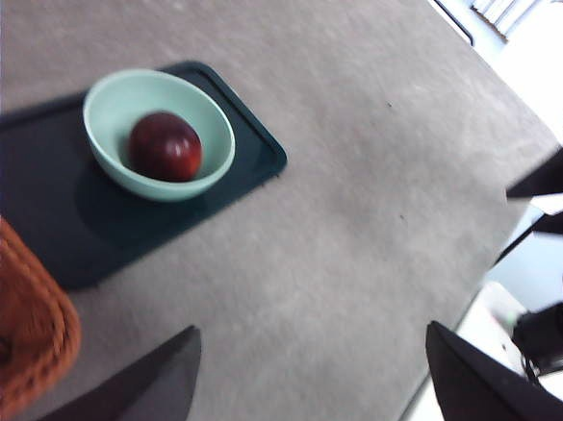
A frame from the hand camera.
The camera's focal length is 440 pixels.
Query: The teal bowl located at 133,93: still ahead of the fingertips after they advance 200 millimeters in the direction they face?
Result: Yes
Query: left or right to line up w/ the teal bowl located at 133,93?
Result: That's left.
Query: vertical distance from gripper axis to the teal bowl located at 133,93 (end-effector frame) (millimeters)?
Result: Jog 49 millimeters up.
